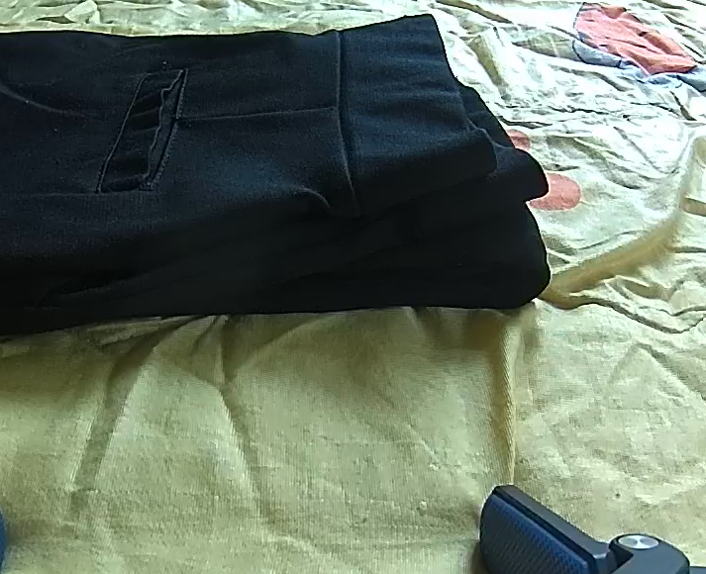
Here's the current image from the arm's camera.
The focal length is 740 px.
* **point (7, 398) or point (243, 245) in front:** point (7, 398)
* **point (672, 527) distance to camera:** 15.2 cm
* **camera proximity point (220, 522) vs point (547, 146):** point (220, 522)
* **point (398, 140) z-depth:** 22.4 cm
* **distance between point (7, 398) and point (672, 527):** 16.1 cm
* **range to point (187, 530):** 14.3 cm
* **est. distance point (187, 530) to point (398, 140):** 13.4 cm
